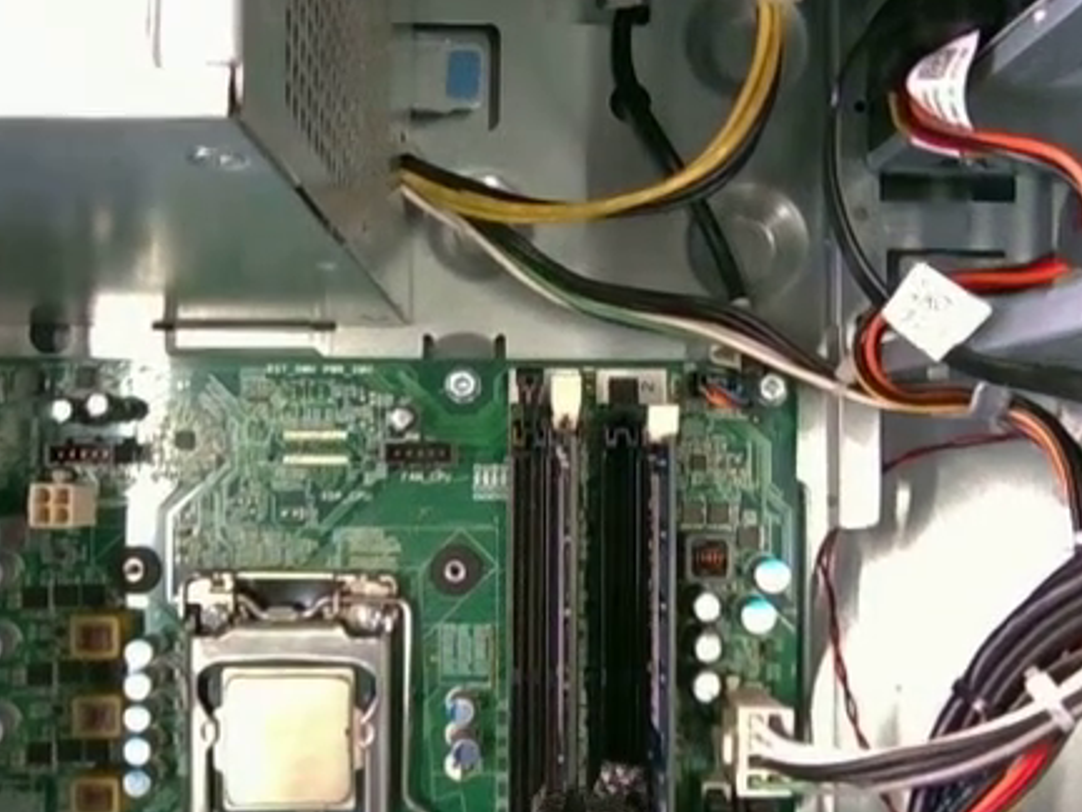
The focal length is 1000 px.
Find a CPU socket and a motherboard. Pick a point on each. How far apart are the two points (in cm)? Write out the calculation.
CPU socket: pixel (294, 702), depth ~ 22.6 cm
Motherboard: pixel (139, 660), depth ~ 22.3 cm
Difference across the image ~ 3.6 cm
Depth difference = 22.6 - 22.3 = 0.3 cm
Straight-line distance = sqrt(difference across the image**2 + depth difference**2) = sqrt(3.6**2 + 0.3**2) = 3.6 cm
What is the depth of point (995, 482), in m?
0.250
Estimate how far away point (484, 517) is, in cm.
23.2
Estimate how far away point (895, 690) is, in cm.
24.8
